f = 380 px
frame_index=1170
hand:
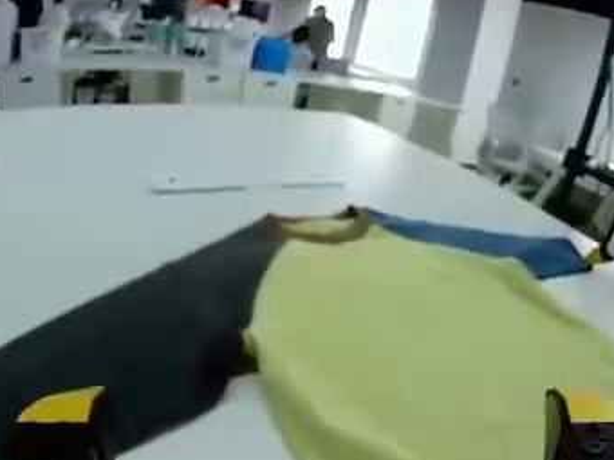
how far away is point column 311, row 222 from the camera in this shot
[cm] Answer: 44.1
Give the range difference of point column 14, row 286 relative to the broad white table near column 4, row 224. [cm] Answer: -7.0
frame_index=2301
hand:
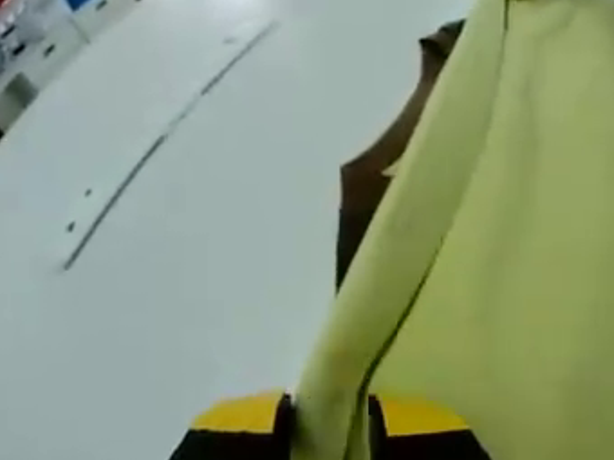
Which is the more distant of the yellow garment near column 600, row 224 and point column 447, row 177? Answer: point column 447, row 177
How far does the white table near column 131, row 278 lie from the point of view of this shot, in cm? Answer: 21.0
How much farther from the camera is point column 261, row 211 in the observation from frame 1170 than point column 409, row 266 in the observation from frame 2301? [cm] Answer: 31.8
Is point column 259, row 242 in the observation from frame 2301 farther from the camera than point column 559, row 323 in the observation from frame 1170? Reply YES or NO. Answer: NO
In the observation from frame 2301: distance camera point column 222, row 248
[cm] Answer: 19.6
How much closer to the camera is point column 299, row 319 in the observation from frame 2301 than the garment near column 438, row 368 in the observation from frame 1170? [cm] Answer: 10.6
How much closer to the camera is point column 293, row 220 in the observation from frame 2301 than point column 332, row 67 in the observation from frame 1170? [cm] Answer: 419.0
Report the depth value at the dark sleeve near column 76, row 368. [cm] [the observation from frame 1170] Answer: 20.1
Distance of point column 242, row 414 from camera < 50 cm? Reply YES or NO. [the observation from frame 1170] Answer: YES
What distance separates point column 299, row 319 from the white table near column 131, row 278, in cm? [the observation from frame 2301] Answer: 11.4
